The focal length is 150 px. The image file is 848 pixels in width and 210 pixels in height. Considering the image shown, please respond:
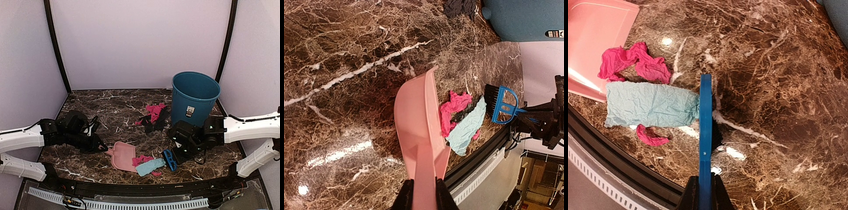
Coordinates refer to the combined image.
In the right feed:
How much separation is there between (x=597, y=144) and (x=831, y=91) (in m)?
0.363

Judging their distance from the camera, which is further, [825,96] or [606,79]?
[606,79]

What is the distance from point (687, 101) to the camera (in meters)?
0.156

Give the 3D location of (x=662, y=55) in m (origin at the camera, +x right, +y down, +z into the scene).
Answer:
(-0.052, -0.061, 0.173)

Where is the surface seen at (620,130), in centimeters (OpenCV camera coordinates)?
(-12.0, 3.6, 19.2)

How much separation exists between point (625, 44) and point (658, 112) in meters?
0.113

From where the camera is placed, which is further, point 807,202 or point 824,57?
point 807,202

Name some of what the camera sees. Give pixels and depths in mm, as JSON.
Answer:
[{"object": "light blue scrap", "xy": [651, 105], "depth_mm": 155}]

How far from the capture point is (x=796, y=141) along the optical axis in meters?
0.161

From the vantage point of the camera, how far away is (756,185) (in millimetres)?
174

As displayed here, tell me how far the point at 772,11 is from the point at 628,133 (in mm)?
251

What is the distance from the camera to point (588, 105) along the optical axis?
0.650 feet

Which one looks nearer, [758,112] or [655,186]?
[758,112]

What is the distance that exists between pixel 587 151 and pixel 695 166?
0.205 meters

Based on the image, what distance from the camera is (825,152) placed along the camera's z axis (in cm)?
15.6

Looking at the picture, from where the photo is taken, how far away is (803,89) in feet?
0.504

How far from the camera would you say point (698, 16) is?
161 mm

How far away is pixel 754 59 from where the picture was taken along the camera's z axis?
159 mm
